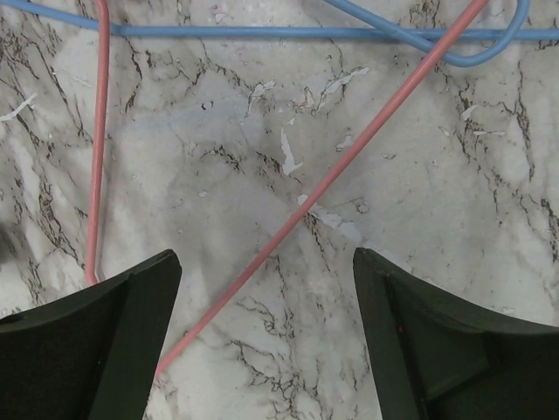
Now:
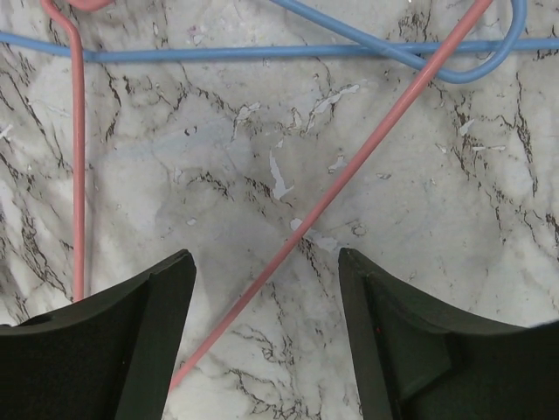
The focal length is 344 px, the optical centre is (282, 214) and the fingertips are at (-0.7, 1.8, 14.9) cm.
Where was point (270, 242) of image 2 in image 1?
[277, 217]
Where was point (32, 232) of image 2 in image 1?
[49, 198]
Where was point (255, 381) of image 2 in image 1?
[255, 353]
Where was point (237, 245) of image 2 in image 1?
[245, 218]
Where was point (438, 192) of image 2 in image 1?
[439, 174]
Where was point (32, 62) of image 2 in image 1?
[60, 33]
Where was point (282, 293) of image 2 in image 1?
[286, 267]
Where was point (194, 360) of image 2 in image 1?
[196, 331]
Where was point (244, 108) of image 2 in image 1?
[259, 86]
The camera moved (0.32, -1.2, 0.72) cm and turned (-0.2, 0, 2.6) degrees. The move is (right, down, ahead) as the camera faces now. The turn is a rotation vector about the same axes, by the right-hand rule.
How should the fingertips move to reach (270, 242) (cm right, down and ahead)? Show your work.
Match in image 1: (277, 217)
Lens distortion: small
Without the rotation = (277, 217) rotated by (0.2, 0, -2.6) degrees = (277, 216)
Shift in y = 216 - 242 = -26 px
Pixels from centre = 216 - 214 = 2 px
Depth = (focal length * move down - pixels from centre * move ahead) / shift = (344 * (-1.2) - 2 * 0.72) / (-26) = (-412.8 - 1.44) / (-26) = -414.24 / (-26) = 15.9 cm
Right of the camera = (x - centre x) * depth / focal length = (270 - 282) * 15.9 / 344 = -0.6 cm
Down from the camera = (y - centre y) * depth / focal length = (242 - 214) * 15.9 / 344 = 1.3 cm
From the fingertips = (right, down, depth) - fingertips = (-0.6, 1.3, 15.9) - (-0.7, 1.8, 14.9) = (0.1, -0.5, 1.0) cm
Between the fingers? maybe
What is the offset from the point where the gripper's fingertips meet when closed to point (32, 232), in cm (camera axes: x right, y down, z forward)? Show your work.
Match in image 1: (49, 198)
Lens distortion: small
Without the rotation = (49, 198) rotated by (0.2, 0, -2.6) degrees = (48, 207)
Shift in y = 207 - 232 = -25 px
Pixels from centre = 207 - 214 = -7 px
Depth = (focal length * move down - pixels from centre * move ahead) / shift = (344 * (-1.2) - (-7) * 0.72) / (-25) = (-412.8 - (-5.04)) / (-25) = -407.76 / (-25) = 16.3 cm
Right of the camera ~ -12.0 cm
Down from the camera ~ 0.9 cm
From the fingertips = (right, down, depth) - fingertips = (-12.0, 0.9, 16.3) - (-0.7, 1.8, 14.9) = (-11.3, -0.9, 1.4) cm
Between the fingers? no
